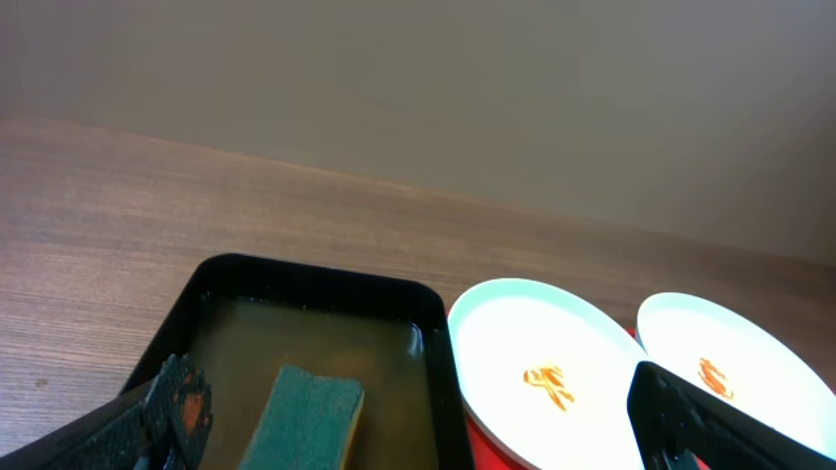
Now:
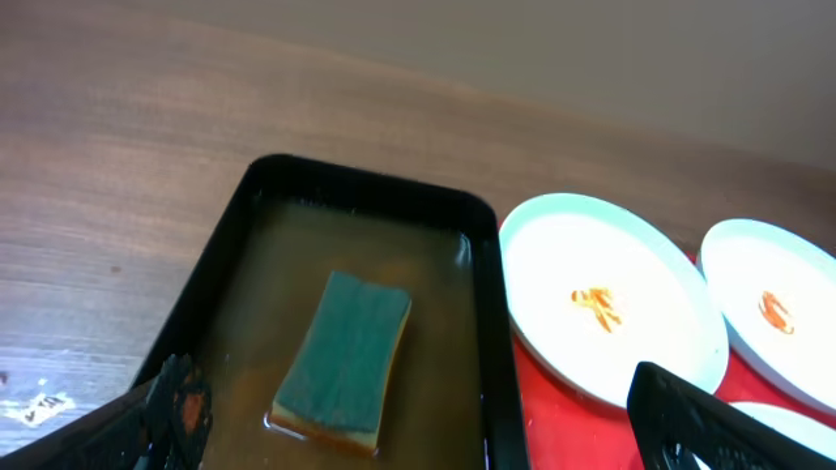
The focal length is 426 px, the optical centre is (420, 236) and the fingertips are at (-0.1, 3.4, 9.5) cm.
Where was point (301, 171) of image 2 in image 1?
[249, 270]
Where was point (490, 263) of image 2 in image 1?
[441, 349]
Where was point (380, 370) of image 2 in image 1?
[333, 468]
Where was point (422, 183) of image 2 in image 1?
[369, 275]
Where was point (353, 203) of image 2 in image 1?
[303, 299]
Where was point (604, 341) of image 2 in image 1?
[559, 420]
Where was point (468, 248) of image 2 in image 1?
[419, 337]
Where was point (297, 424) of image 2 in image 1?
out of view
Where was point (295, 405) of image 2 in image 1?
out of view
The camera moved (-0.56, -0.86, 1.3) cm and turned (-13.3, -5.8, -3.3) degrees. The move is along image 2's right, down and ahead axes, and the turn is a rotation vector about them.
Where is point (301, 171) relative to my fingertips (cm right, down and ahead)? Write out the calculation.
In image 1: (249, 270)
Lens distortion: small
With the camera's turn undone = (249, 270) rotated by (13.3, 5.8, 3.3) degrees = (297, 163)
Parallax in y = 163 − 171 = -8 px, too small to triangulate
Estimated depth ≈ 32.1 cm
Right of the camera = (x − centre x) × depth ÷ focal length = (301 − 420) × 32.1 ÷ 426 = -9.0 cm
Down from the camera = (y − centre y) × depth ÷ focal length = (171 − 236) × 32.1 ÷ 426 = -4.9 cm
Offset = (right, down, depth) − fingertips = (-9.0, -4.9, 32.1) − (-0.1, 3.4, 9.5) = (-8.9, -8.3, 22.6) cm
If I closed now, would that point be between the fingertips? no
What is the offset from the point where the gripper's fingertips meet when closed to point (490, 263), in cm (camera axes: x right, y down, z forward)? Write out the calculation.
In image 1: (441, 349)
Lens distortion: small, but there's too little parallax to triangulate reliably
Estimated depth ≈ 30.6 cm
Right of the camera = (x − centre x) × depth ÷ focal length = (490 − 420) × 30.6 ÷ 426 = 5.0 cm
Down from the camera = (y − centre y) × depth ÷ focal length = (263 − 236) × 30.6 ÷ 426 = 1.9 cm
Offset = (right, down, depth) − fingertips = (5.0, 1.9, 30.6) − (-0.1, 3.4, 9.5) = (5.1, -1.5, 21.1) cm
If I closed now, would that point be between the fingertips? no
